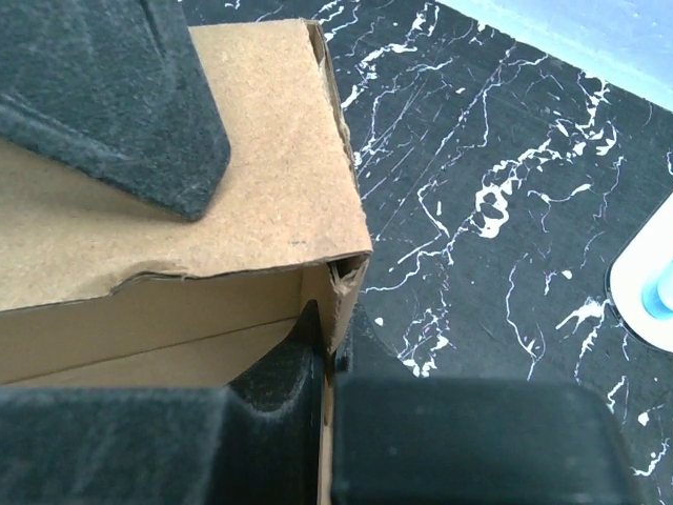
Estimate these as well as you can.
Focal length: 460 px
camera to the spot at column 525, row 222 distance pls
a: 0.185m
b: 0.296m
b
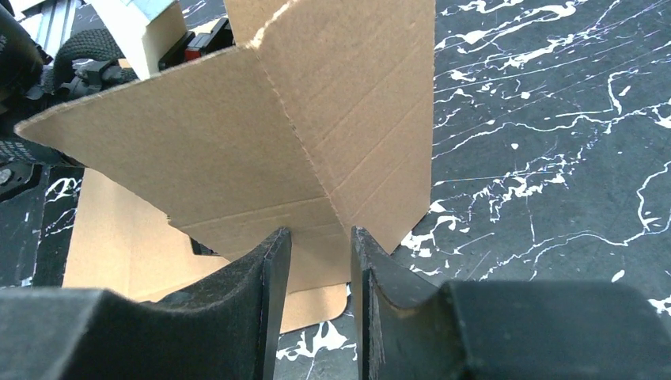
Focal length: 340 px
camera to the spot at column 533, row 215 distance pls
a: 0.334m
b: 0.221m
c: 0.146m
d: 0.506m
b
